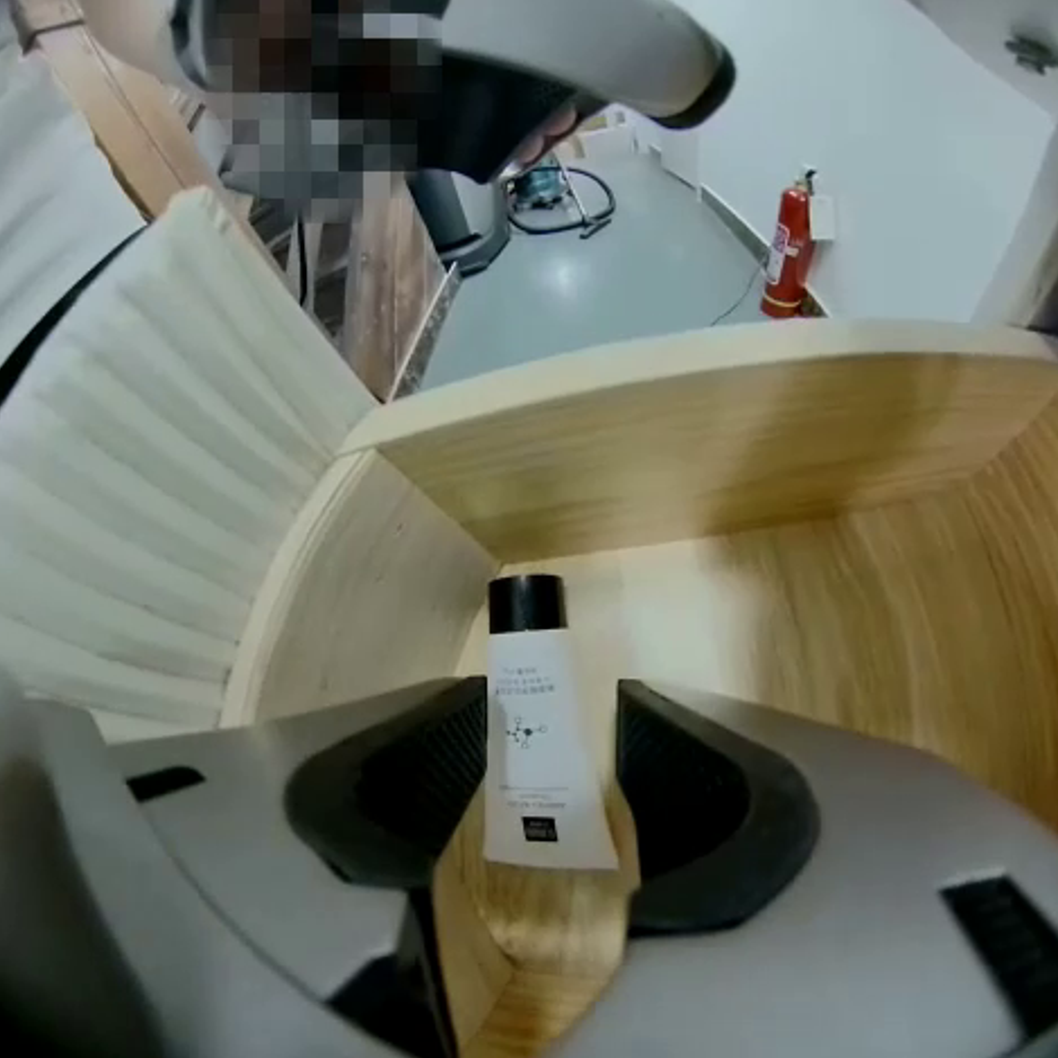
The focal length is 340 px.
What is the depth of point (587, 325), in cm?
105.4
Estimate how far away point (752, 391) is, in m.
0.077
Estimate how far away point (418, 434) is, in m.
0.086
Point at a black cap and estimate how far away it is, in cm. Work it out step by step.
Pixel: (522, 603)
Edge pixels: (488, 606), (562, 600)
Size in the image = √((562 − 488)² + (606 − 600)²) = 74 px
Physical size ≈ 2.5 cm
Distance = focal length × physical size ÷ size in the image = 340 × 2.5 ÷ 74 = 11.5 cm
